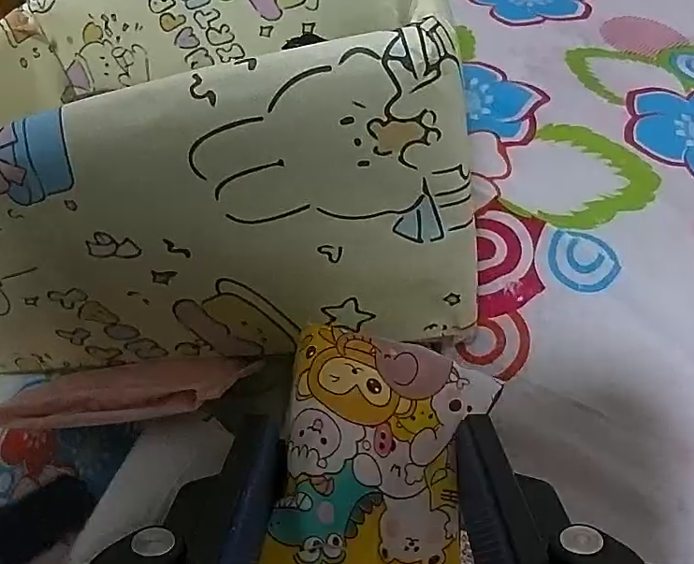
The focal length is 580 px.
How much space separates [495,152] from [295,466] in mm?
159

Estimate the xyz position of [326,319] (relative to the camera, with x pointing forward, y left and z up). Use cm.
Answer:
(15.3, 0.5, -1.0)

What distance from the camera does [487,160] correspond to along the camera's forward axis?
221mm

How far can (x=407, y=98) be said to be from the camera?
10.4cm

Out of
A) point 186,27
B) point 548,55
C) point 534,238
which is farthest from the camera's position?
point 548,55

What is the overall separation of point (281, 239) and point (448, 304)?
4.7 centimetres

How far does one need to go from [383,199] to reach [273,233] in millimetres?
26

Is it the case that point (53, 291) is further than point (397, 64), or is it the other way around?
point (53, 291)

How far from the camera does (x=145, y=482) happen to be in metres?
0.15

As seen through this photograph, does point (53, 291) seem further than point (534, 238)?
No

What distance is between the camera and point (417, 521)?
0.11 metres

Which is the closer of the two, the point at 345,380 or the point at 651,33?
the point at 345,380

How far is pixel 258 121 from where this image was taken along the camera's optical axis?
10.7 cm

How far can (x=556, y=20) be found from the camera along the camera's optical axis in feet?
0.98

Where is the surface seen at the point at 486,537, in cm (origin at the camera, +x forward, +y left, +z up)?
(8.5, -2.2, -4.1)

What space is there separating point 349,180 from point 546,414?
8.3 cm

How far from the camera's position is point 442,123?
0.11 meters

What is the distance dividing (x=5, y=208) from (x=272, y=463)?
88 millimetres

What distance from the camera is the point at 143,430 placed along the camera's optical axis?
0.17 m

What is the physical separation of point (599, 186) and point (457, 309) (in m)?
0.09

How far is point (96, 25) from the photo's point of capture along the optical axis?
232 mm

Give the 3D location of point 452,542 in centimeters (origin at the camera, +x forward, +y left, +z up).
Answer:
(11.0, -2.2, -5.4)

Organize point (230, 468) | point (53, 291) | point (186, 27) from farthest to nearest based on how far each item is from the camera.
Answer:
point (186, 27), point (53, 291), point (230, 468)
